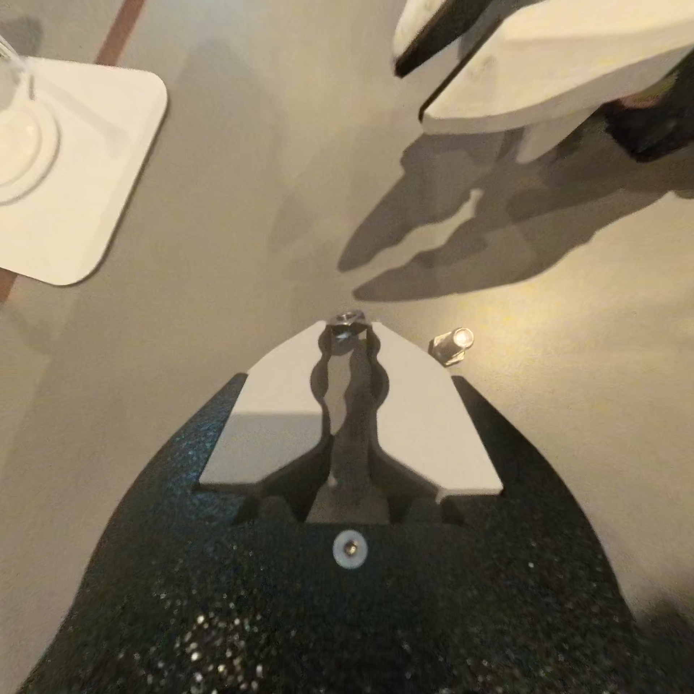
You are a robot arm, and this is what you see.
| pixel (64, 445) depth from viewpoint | 181 millimeters. |
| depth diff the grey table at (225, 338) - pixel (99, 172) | -31 millimeters. |
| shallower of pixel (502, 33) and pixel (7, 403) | Pixel (502, 33). |
